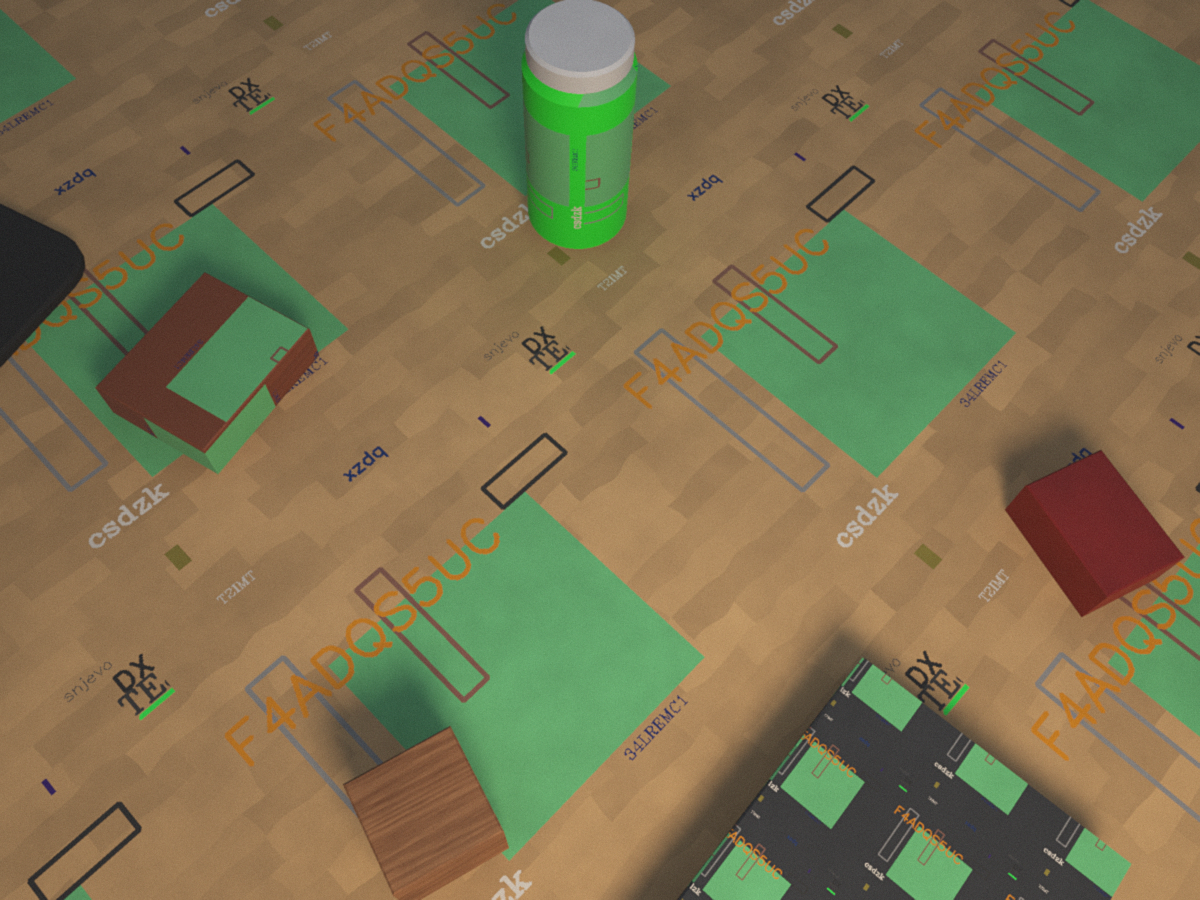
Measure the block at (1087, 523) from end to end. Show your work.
Physical size ≈ 7.2 cm
Opposite edges: (1051, 473), (1134, 589)
Size in the image = sqrt((1134 - 1051)^2 + (589 - 473)^2) = 143 px
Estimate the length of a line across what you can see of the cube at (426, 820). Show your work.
Physical size ≈ 6.2 cm
Opposite edges: (394, 756), (455, 878)
Size in the image = sqrt((455 - 394)^2 + (878 - 756)^2) = 136 px
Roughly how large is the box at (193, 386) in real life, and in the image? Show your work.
Physical size ≈ 9.6 cm
Opposite edges: (152, 435), (264, 304)
Size in the image = sqrt((264 - 152)^2 + (435 - 304)^2) = 172 px
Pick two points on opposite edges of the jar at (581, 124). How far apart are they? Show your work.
Physical size ≈ 6.0 cm
Opposite edges: (524, 124), (632, 124)
Size in the image = 632 - 524 = 108 px
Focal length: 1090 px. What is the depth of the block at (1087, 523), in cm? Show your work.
Depth = focal length * physical size / size in the image = 1090 * 7.2 / 143 = 54.9 cm
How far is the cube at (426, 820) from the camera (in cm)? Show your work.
Depth = focal length * physical size / size in the image = 1090 * 6.2 / 136 = 49.7 cm
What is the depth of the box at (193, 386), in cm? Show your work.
Depth = focal length * physical size / size in the image = 1090 * 9.6 / 172 = 60.8 cm
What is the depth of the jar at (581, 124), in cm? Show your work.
Depth = focal length * physical size / size in the image = 1090 * 6.0 / 108 = 60.6 cm
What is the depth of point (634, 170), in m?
0.72
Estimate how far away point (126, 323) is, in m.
0.66
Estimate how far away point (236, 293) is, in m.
0.63
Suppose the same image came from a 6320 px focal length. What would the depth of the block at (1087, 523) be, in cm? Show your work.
Depth = focal length * physical size / size in the image = 6320 * 7.2 / 143 = 318.2 cm
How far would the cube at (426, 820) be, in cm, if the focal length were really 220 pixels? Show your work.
Depth = focal length * physical size / size in the image = 220 * 6.2 / 136 = 10.0 cm
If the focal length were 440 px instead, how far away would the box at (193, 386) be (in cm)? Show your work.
Depth = focal length * physical size / size in the image = 440 * 9.6 / 172 = 24.6 cm
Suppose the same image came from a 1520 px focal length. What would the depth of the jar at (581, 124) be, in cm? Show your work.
Depth = focal length * physical size / size in the image = 1520 * 6.0 / 108 = 84.4 cm
